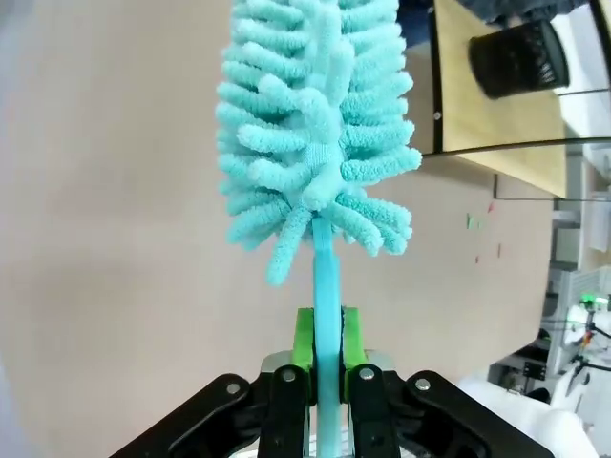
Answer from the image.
[request] The shelf near (487,123) or the duster near (316,123), farther from camera?
[reply] shelf
[request] What's the z-distance of point (112,364) from the camera in m? Just the number.
[reply] 0.315
[request] Can you tell how far point (65,291) is from the camera in m? Just the number.
[reply] 0.289
[request] Taking depth into account, what's the distance between the shelf near (487,123) and the duster near (316,123) in m? Just the number.
[reply] 0.330
